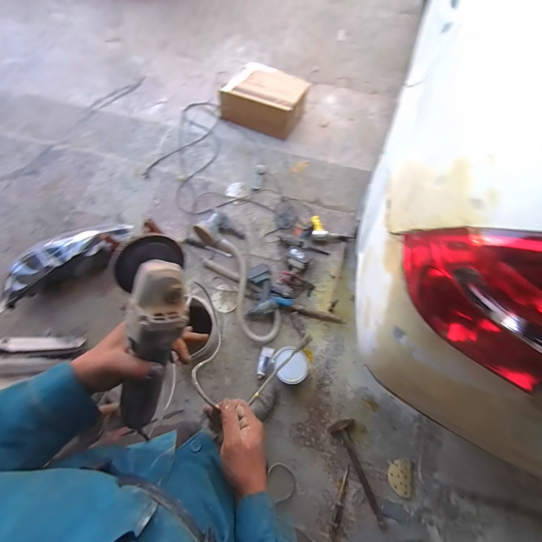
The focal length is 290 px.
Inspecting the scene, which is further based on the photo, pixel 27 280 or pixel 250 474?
pixel 27 280

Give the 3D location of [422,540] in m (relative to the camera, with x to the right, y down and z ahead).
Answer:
(0.601, 1.068, 1.157)

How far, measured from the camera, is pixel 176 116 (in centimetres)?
194.0

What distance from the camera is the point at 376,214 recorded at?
40.20 inches

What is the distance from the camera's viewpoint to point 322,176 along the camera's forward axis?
1.74 m

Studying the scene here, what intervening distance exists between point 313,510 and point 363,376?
0.59 meters

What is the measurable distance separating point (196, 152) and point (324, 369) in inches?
57.46

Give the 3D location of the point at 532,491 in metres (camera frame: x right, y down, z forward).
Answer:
(1.105, 0.932, 1.235)

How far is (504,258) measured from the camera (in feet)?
1.60

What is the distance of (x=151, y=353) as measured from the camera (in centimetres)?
38.6

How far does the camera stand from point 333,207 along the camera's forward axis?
5.443ft

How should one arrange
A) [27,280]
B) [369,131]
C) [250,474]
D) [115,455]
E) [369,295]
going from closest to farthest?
[115,455]
[250,474]
[369,295]
[27,280]
[369,131]

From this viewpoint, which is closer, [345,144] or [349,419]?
[349,419]

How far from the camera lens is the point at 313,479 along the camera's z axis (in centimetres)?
124.9

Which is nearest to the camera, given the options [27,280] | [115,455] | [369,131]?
[115,455]

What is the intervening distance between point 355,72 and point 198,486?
2725mm

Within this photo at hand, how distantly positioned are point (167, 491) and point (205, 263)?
1.23 m

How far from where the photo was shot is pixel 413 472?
1249mm

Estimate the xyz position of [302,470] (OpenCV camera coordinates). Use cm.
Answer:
(13.7, 85.5, 125.2)

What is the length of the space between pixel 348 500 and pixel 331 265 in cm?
104.4

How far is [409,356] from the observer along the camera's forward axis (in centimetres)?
69.2

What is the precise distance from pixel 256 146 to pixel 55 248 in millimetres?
1225
